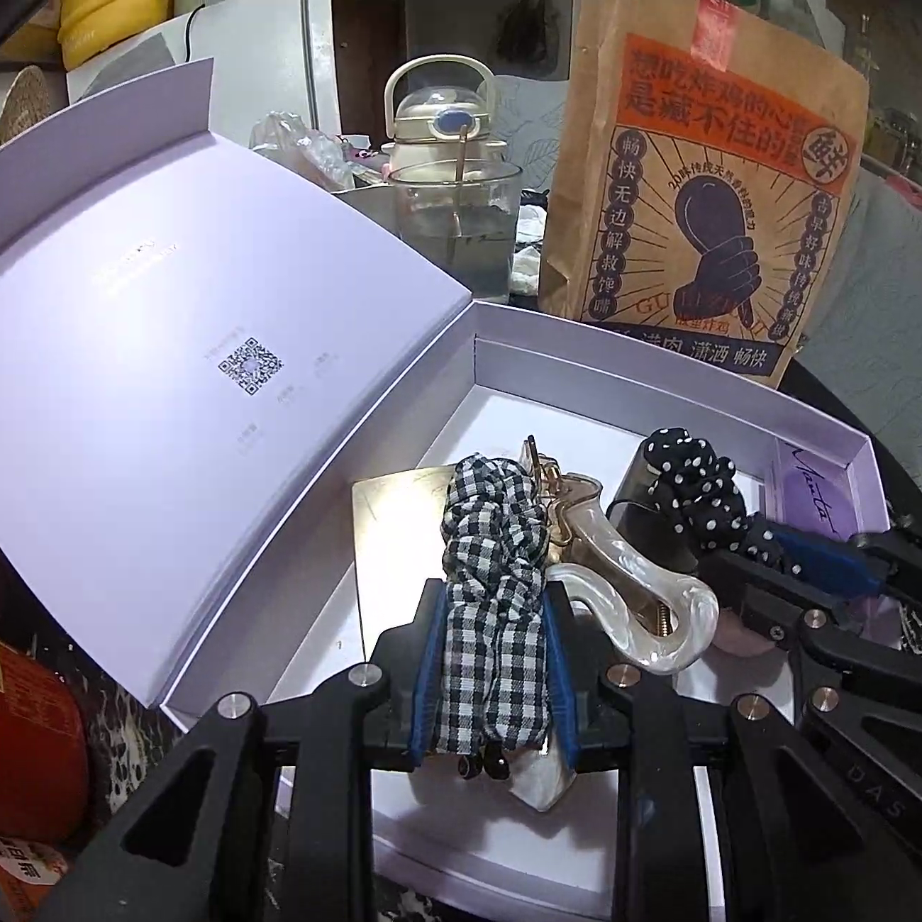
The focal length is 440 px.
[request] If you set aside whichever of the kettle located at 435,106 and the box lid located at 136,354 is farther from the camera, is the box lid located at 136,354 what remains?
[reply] yes
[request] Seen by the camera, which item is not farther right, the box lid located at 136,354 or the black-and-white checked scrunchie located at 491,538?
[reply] the box lid
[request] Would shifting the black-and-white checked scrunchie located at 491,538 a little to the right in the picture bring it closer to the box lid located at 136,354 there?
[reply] no
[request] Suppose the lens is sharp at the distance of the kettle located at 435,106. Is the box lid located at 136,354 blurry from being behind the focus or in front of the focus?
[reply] in front of the focus
